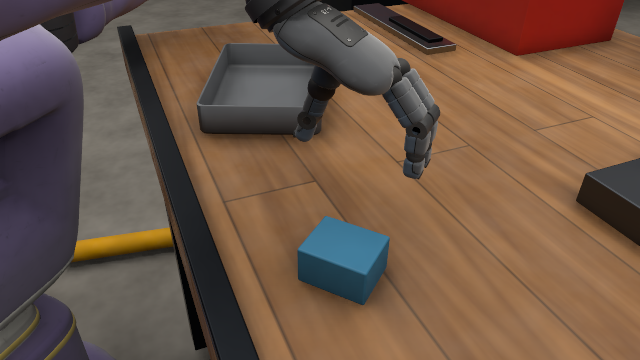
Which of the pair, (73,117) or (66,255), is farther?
(66,255)

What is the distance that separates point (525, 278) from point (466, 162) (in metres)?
0.182

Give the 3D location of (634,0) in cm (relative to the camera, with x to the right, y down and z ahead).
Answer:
(277.6, -158.4, 446.8)

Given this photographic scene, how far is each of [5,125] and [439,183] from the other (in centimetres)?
45.9

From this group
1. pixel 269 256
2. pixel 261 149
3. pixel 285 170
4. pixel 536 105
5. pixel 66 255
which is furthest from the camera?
pixel 66 255

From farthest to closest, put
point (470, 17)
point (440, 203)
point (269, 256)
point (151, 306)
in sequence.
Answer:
point (151, 306) → point (470, 17) → point (440, 203) → point (269, 256)

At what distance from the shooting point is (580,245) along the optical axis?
45.9cm

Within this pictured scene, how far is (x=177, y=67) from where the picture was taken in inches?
31.48

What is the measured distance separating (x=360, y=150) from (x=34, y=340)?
64.3cm

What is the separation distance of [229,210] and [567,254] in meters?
0.314

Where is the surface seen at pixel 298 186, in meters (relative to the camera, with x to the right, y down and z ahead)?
(-0.023, 0.007, 0.531)

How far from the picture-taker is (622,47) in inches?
35.45

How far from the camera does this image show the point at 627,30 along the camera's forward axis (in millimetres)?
3758

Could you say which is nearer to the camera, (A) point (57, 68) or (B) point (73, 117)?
(A) point (57, 68)

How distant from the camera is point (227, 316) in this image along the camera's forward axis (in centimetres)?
36.4

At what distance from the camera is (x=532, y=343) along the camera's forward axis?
0.369 meters

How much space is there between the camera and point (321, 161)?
1.879 feet

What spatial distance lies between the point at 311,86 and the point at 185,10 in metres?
4.014

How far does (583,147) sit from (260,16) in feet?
1.452

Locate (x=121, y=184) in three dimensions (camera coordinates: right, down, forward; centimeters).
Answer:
(-79.7, 1.8, 203.2)

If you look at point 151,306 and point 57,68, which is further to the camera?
point 151,306

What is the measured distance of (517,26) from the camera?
84.1 centimetres

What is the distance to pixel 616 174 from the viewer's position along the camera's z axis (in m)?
0.493
